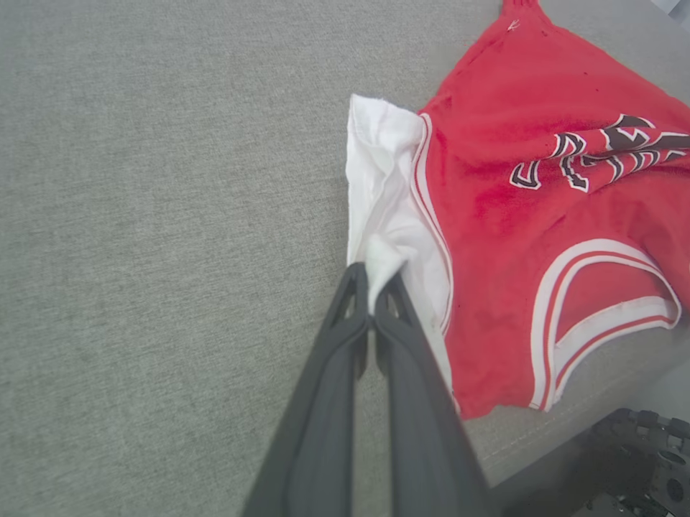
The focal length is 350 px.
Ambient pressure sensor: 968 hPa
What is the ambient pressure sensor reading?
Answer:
968 hPa
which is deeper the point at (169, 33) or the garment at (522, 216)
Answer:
the point at (169, 33)
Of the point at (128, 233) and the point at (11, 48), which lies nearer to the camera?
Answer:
the point at (128, 233)
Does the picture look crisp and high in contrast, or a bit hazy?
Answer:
It looks a bit hazy, with a soft, washed-out look over the grey areas.
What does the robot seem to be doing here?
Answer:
It seems to be gripping a piece of clothing by its white part, perhaps to fold or move it.
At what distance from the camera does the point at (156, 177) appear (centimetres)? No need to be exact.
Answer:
20 cm
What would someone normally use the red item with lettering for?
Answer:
Wearing as clothing
